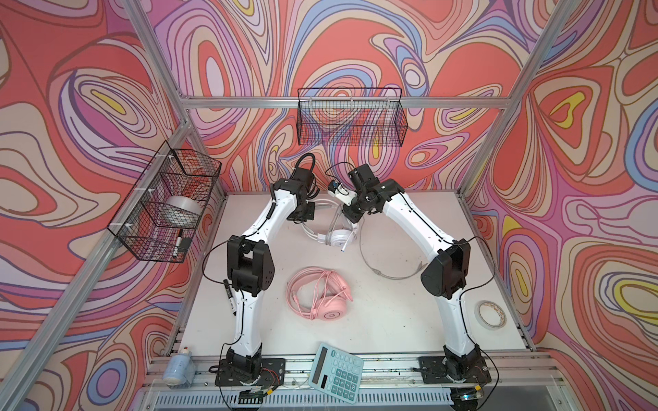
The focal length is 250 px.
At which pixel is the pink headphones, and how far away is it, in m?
(336, 294), 0.774 m
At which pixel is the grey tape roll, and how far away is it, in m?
(181, 210), 0.712 m
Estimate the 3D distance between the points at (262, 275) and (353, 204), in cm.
36.0
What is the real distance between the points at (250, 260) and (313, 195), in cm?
35.2
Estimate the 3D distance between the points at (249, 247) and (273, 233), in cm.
6.5
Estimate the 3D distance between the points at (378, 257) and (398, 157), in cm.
47.7
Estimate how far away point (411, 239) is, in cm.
61.7
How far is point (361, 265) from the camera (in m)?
0.984
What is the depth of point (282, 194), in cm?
66.8
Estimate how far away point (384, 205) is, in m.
0.643
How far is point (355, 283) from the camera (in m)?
0.936
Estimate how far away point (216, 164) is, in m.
0.875
